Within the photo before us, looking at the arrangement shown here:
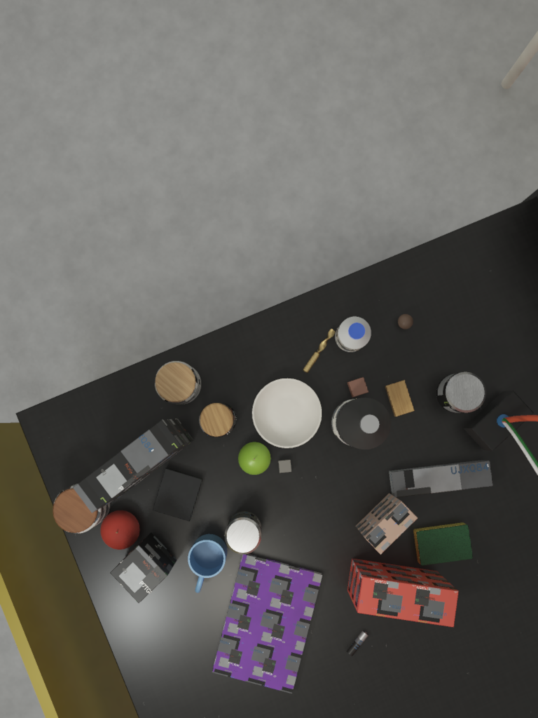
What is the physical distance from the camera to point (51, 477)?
6.296ft

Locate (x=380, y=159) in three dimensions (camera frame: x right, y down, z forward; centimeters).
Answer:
(30.0, -53.6, 268.4)

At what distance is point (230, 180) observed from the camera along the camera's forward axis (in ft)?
8.790

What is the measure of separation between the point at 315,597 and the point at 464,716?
14.33 inches

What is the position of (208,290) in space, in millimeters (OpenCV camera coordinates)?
(-162, -182, 2663)

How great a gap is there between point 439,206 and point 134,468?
4.535ft

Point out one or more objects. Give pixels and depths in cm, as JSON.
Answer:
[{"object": "bowl", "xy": [286, 413], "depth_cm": 192.3}, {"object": "box", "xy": [402, 592], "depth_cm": 169.4}]

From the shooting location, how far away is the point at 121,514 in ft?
6.117

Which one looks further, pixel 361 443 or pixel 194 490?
pixel 194 490

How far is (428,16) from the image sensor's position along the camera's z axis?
8.876 feet

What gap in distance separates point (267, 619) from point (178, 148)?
1.347 metres

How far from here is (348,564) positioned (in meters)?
1.912

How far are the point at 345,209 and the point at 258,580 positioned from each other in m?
1.159

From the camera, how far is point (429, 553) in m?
1.873

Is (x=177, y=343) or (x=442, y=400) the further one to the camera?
(x=177, y=343)

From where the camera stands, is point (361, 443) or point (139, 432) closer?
point (361, 443)

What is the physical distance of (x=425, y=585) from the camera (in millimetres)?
1700

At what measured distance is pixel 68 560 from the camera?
2182 mm
